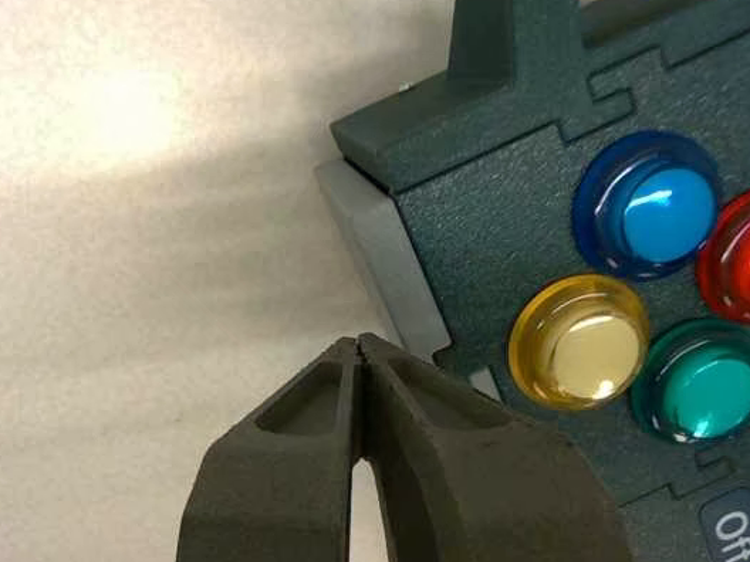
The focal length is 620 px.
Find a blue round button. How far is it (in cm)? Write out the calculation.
Position in the image: (648, 195)
Opposite edges: (626, 277), (665, 132)
Size in the image = √((665 - 626)² + (277 - 132)²) = 150 px
Actual size ≈ 3.2 cm
Distance from the camera = focal length × actual size / size in the image = 620 × 3.2 / 150 = 13.2 cm
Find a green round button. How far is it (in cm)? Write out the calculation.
Position in the image: (698, 389)
Opposite edges: (675, 440), (728, 324)
Size in the image = √((728 - 675)² + (440 - 324)²) = 128 px
Actual size ≈ 3.0 cm
Distance from the camera = focal length × actual size / size in the image = 620 × 3.0 / 128 = 14.5 cm
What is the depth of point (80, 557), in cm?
23.9
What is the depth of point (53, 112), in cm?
19.4
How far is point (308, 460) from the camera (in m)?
0.081
